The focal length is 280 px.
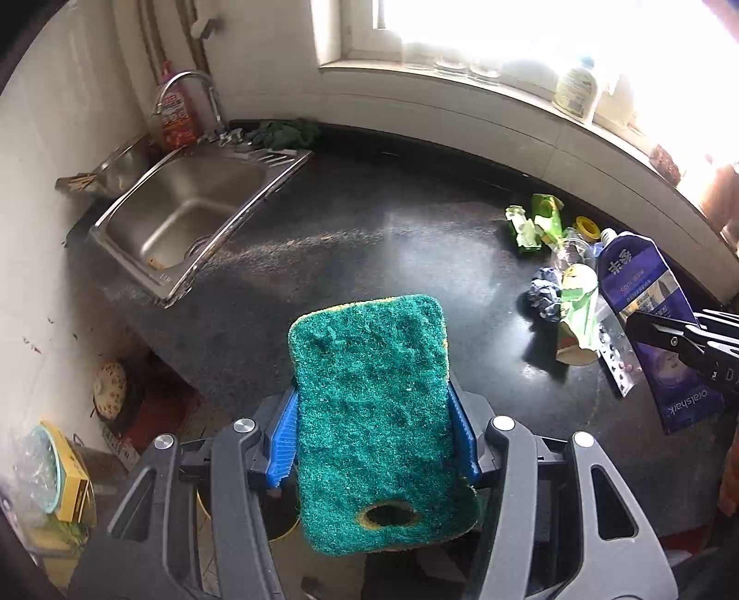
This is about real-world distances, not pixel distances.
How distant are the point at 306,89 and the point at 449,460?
63.8 centimetres

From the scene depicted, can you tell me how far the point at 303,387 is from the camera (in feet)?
0.321

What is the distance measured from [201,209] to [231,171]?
207mm

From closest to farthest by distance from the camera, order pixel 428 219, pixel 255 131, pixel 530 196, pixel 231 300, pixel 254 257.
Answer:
1. pixel 231 300
2. pixel 254 257
3. pixel 428 219
4. pixel 530 196
5. pixel 255 131

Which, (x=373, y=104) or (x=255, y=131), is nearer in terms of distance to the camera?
(x=373, y=104)

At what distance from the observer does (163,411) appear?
2.675 ft

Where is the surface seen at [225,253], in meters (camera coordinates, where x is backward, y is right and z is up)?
(-0.377, -0.214, 0.069)

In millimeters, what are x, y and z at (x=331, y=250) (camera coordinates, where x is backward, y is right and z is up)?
(-374, -53, 66)

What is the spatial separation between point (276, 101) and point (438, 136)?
373 millimetres

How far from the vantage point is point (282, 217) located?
413 mm

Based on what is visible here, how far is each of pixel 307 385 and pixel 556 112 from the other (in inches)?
20.19

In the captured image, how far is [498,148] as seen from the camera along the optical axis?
414 mm

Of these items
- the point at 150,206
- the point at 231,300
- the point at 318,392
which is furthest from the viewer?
the point at 150,206

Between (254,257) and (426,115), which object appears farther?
(426,115)

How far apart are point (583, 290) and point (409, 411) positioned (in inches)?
12.38

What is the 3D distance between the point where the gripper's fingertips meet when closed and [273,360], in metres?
0.196

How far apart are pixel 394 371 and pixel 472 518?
0.063 m

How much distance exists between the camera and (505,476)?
53 mm

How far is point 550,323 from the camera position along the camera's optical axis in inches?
12.22

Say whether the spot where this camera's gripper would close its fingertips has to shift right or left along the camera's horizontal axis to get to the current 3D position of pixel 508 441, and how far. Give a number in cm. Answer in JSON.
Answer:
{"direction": "right", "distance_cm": 3.9}

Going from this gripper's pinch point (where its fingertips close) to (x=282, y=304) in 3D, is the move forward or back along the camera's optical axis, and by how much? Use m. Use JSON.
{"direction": "forward", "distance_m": 0.199}

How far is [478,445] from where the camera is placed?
0.070 meters

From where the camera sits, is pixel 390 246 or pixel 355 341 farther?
pixel 390 246

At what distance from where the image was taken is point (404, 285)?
343 mm

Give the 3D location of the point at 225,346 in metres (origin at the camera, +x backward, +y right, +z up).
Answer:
(-0.300, -0.171, -0.056)

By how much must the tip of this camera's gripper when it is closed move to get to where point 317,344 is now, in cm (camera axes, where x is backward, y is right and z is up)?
(2.6, -2.0, 1.8)

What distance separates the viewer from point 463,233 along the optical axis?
39.0cm
